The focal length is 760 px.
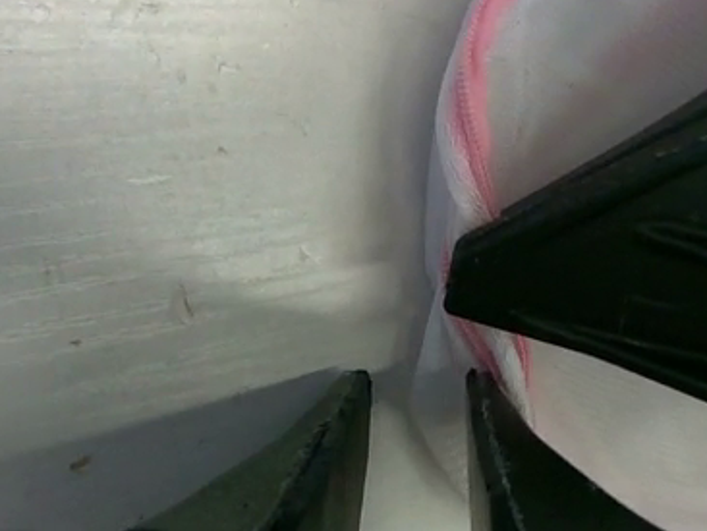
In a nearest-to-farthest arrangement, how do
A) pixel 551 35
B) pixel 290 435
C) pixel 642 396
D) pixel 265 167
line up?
1. pixel 290 435
2. pixel 265 167
3. pixel 551 35
4. pixel 642 396

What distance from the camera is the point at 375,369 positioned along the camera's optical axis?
15.4 centimetres

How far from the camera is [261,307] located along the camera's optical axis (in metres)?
0.138

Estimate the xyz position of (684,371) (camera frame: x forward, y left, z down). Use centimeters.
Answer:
(12.1, -5.6, 1.8)

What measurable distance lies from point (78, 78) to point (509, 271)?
2.90 inches

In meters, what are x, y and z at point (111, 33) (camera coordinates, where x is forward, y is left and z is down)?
(0.118, 0.036, -0.034)

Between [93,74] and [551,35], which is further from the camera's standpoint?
[551,35]

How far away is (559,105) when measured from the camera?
0.513 ft

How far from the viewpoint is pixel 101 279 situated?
12.3 centimetres

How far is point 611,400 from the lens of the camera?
0.181m

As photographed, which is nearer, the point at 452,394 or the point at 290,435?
the point at 290,435

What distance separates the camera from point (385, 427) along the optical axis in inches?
6.21

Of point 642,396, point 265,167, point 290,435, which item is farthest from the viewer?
point 642,396

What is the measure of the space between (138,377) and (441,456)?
68mm

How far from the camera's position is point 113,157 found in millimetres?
121

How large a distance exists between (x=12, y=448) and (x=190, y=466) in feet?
0.093

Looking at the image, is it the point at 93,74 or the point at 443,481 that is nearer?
the point at 93,74

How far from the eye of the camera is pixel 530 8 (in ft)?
0.497

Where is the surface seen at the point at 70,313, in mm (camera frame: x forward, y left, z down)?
(121, 42, 7)

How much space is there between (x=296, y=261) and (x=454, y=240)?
29mm

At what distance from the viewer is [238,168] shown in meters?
0.132

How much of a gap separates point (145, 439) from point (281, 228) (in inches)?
1.65

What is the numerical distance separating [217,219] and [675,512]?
0.490ft
